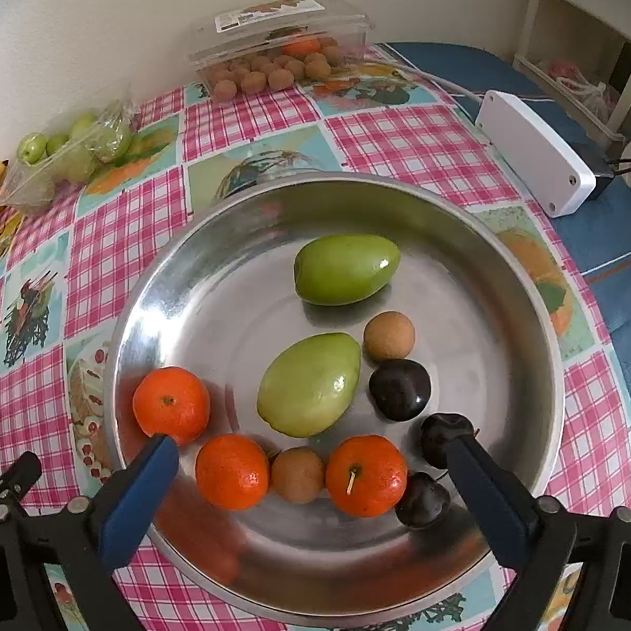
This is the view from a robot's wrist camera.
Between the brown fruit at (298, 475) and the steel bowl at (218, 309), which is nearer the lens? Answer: the brown fruit
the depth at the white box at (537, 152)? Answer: 15.9 centimeters
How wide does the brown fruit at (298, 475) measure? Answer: 2.3 centimeters
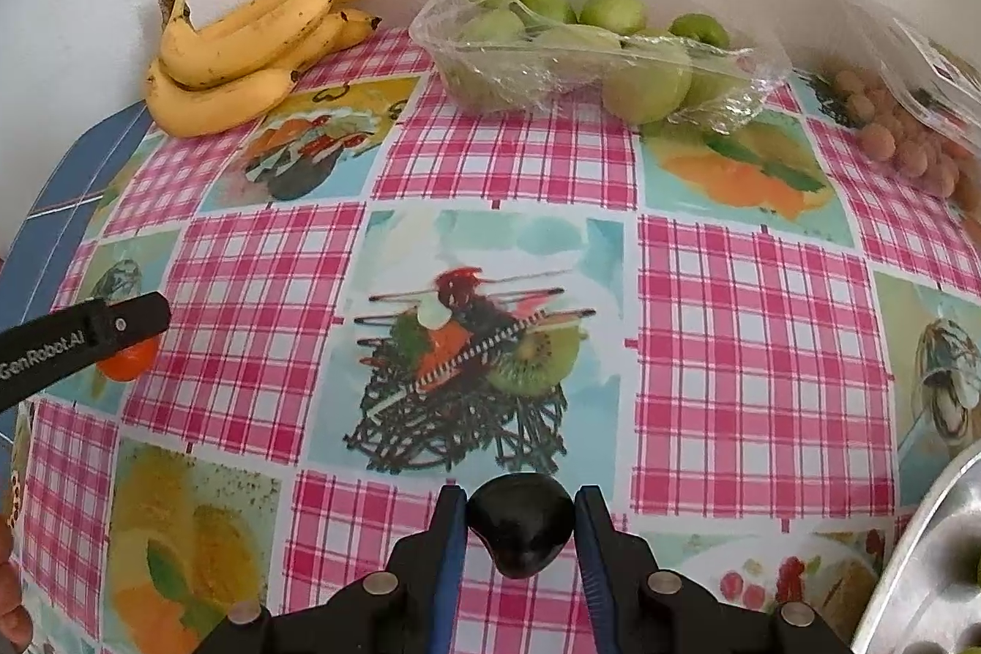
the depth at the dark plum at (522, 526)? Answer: 10.6 centimeters
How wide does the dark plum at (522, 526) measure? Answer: 2.5 centimeters
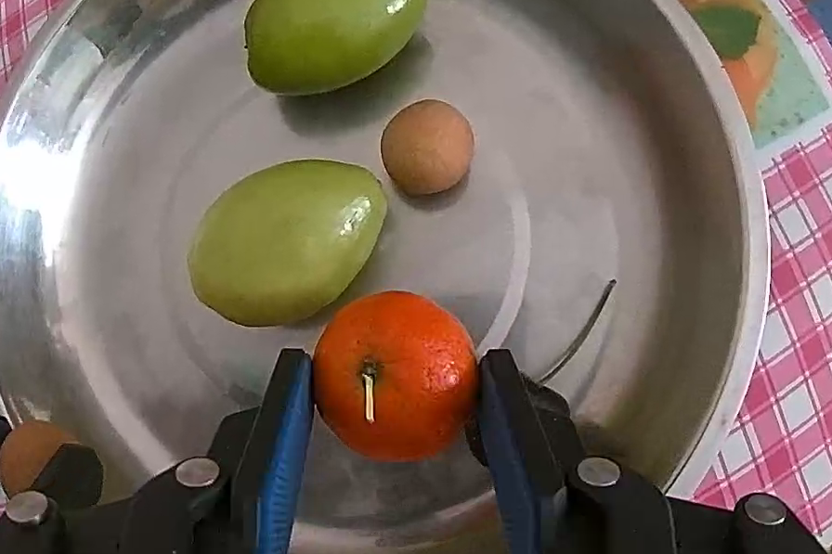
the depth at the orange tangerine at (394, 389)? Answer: 10.6 centimeters
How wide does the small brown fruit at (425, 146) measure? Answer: 2.5 centimeters
